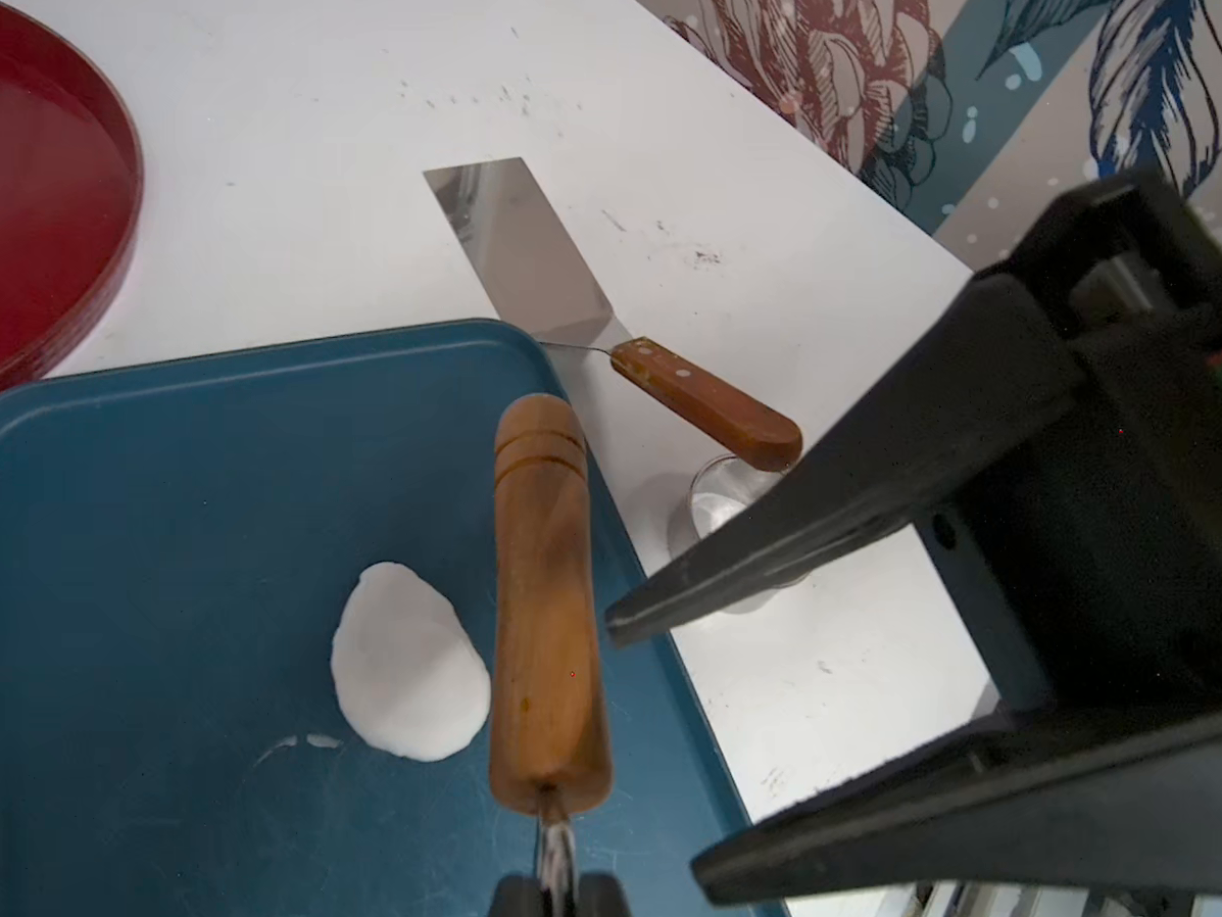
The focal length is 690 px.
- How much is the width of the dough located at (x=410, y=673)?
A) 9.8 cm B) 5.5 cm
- B
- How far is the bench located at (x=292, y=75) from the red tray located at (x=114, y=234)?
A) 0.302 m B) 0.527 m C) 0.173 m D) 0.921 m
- C
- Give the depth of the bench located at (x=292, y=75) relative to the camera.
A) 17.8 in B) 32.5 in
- A
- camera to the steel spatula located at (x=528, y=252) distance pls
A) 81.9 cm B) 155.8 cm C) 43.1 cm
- C
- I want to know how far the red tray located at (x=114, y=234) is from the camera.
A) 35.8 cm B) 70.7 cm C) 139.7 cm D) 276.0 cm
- A
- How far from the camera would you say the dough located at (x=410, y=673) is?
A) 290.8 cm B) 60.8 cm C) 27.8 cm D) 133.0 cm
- C
